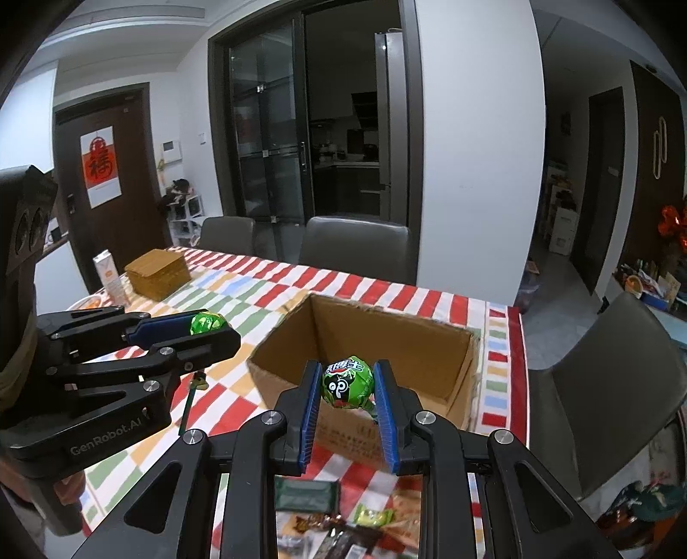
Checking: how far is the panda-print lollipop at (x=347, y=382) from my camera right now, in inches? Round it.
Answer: 4 in
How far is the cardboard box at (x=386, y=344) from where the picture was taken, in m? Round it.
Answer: 0.35 m
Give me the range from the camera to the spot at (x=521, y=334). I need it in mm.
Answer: 475 mm
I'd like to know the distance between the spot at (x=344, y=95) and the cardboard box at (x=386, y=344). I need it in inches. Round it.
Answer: 146 in
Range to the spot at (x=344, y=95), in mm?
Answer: 2826 mm
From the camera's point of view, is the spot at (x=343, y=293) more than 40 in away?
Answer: no
